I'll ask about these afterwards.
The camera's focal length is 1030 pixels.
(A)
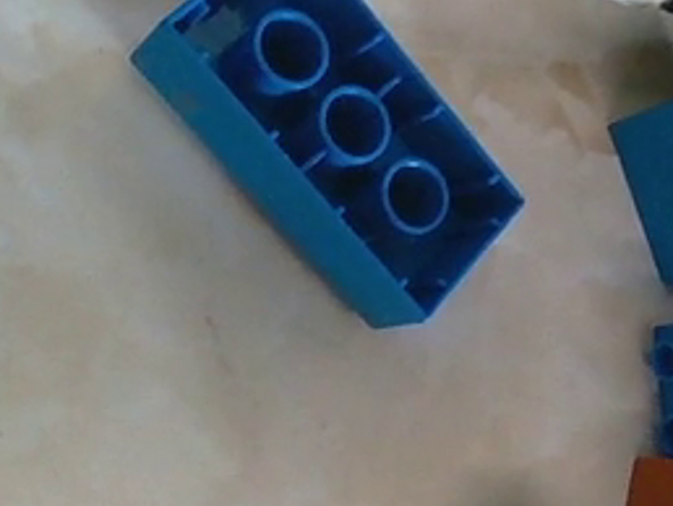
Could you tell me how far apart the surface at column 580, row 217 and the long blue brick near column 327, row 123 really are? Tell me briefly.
approx 7 cm
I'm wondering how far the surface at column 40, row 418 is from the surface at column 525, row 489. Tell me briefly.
Just about 9 cm.
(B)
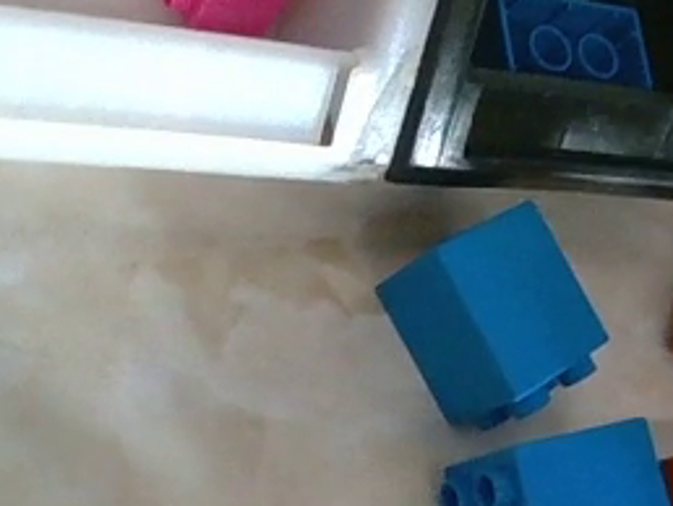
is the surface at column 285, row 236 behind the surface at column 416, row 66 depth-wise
yes
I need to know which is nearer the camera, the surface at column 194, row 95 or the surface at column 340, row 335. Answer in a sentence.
I'd say the surface at column 194, row 95.
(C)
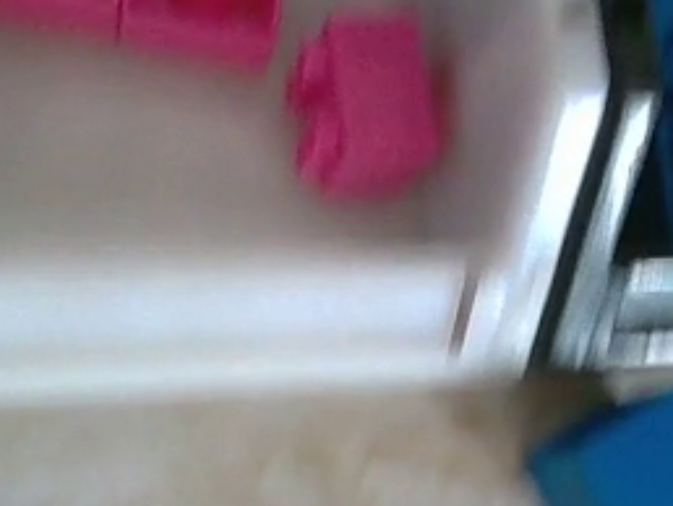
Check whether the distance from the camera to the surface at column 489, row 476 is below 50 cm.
yes
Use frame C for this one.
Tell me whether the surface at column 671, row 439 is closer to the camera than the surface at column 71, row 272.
no
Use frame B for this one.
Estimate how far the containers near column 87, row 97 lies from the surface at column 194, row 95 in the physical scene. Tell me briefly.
Around 2 cm, point to point.
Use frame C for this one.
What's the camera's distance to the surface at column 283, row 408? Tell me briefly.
23 cm, roughly.
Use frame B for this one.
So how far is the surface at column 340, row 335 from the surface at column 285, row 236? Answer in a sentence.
That's roughly 3 cm.
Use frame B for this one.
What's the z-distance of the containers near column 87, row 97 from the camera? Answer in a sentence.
The depth is 20 cm.
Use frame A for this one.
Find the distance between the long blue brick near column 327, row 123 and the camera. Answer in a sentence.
The depth is 18 cm.
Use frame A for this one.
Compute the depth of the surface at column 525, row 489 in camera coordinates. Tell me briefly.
Roughly 20 cm.
